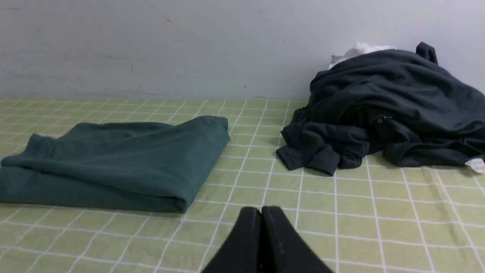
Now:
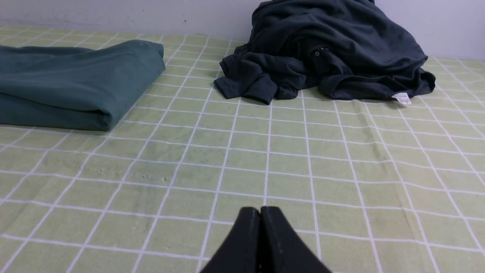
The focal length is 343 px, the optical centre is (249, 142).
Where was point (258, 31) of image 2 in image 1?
[317, 100]
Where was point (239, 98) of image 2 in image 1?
[302, 169]
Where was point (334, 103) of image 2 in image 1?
[402, 171]
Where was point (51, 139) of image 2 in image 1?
[134, 224]
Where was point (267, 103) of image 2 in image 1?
[331, 174]
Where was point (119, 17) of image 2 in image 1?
[186, 86]
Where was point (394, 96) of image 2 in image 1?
[467, 163]
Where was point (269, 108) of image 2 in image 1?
[334, 180]
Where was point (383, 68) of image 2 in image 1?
[452, 133]
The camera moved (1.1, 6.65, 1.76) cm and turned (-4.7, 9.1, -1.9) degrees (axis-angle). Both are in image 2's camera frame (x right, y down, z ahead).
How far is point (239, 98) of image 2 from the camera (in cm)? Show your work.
Match in image 1: (302, 169)
Lens distortion: small
Without the rotation = (302, 169) rotated by (4.7, -9.1, 1.9) degrees = (247, 141)
Parallax in y = 141 - 98 = 43 px
Pixels from centre = 141 - 142 = -1 px
Depth = (focal length × move down - pixels from centre × move ahead) / parallax = (343 × 6.65 - (-1) × 1.76) / 43 = (2280.95 - (-1.76)) / 43 = 2282.71 / 43 = 53.1 cm
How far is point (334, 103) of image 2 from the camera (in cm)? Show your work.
Match in image 1: (402, 171)
Lens distortion: small
Without the rotation = (402, 171) rotated by (4.7, -9.1, 1.9) degrees = (340, 146)
Parallax in y = 146 - 103 = 43 px
Pixels from centre = 146 - 142 = 4 px
Depth = (focal length × move down - pixels from centre × move ahead) / parallax = (343 × 6.65 - 4 × 1.76) / 43 = (2280.95 - 7.04) / 43 = 2273.91 / 43 = 52.9 cm
